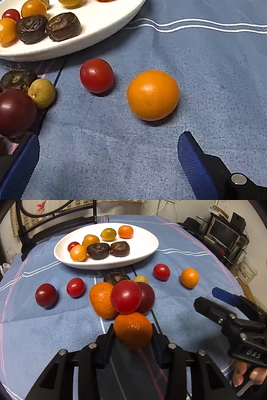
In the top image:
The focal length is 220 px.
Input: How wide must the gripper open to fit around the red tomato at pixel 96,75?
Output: 3.1 cm
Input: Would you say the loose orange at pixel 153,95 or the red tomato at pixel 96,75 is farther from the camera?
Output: the red tomato
